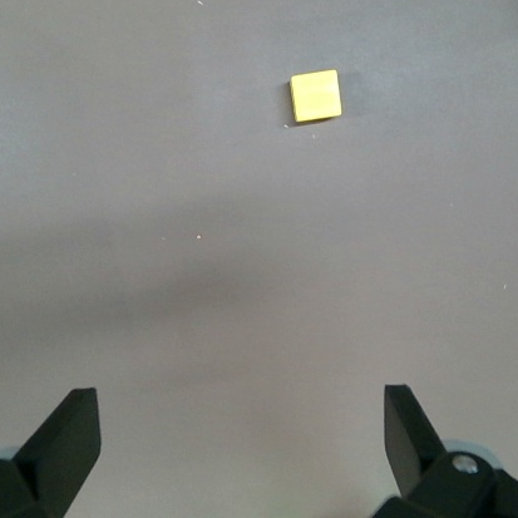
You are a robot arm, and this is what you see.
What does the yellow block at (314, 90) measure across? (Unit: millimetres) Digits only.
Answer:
52
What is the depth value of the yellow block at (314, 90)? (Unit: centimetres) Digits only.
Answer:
53.2
